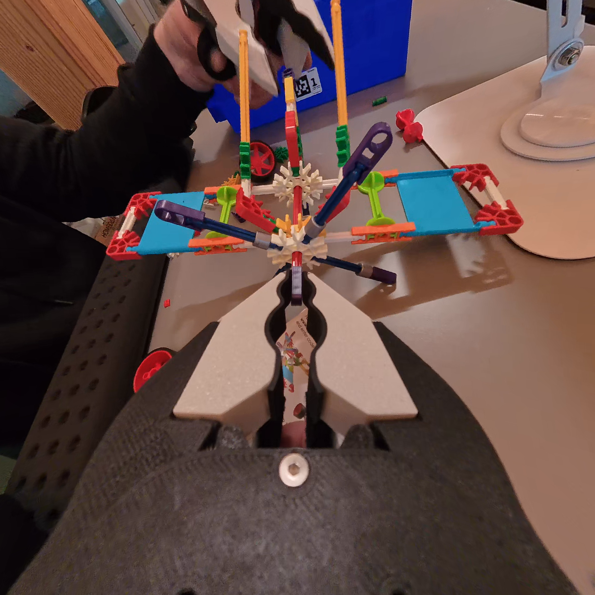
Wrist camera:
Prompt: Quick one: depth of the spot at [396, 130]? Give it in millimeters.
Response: 280 mm from the camera.

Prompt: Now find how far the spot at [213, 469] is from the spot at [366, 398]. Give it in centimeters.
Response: roughly 4.0 cm

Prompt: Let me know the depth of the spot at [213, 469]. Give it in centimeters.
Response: Its depth is about 4.9 cm.

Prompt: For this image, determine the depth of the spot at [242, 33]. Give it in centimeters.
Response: Depth: 16.2 cm.

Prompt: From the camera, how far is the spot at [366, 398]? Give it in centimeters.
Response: Roughly 6.7 cm.

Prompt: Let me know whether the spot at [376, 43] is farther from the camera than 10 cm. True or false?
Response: true

